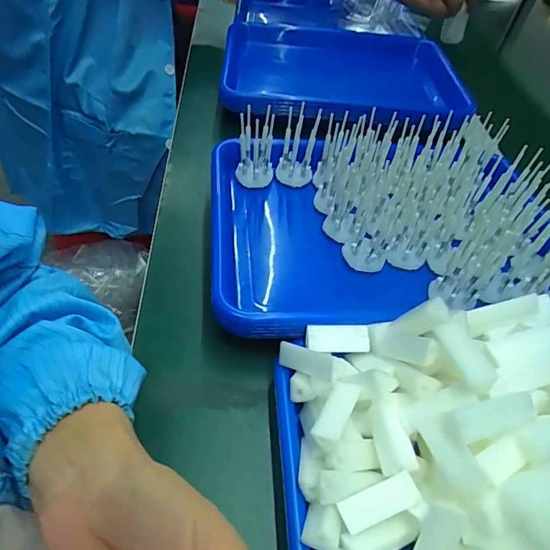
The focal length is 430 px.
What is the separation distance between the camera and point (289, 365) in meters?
0.308

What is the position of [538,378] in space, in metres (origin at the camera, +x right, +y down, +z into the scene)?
(0.154, 0.062, 0.261)

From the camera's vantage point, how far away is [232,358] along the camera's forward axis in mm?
352

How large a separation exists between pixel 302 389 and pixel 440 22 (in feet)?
2.600

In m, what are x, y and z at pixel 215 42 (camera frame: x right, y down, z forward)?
(-0.107, -0.401, 0.789)

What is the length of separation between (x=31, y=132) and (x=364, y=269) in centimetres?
90.5

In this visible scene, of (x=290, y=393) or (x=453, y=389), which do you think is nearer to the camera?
(x=453, y=389)

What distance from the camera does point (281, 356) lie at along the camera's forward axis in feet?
1.023

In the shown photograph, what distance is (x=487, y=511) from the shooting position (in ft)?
0.716

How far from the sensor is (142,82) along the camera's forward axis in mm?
908

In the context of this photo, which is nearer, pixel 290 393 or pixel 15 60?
pixel 290 393

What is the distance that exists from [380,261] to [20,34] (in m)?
0.845

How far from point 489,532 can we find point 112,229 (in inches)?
42.54

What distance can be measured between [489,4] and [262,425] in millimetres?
2427

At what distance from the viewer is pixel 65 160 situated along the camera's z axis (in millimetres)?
998

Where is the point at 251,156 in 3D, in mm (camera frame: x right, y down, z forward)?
(-27, -123, 470)

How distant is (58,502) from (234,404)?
0.165 m

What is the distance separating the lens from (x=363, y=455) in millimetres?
263

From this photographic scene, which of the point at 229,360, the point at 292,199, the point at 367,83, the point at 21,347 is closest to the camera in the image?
the point at 21,347

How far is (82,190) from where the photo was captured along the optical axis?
1052 mm

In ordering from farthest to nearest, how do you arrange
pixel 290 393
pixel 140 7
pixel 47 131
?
1. pixel 47 131
2. pixel 140 7
3. pixel 290 393

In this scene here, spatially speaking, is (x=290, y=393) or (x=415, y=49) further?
(x=415, y=49)

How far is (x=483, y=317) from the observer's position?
1.021 feet
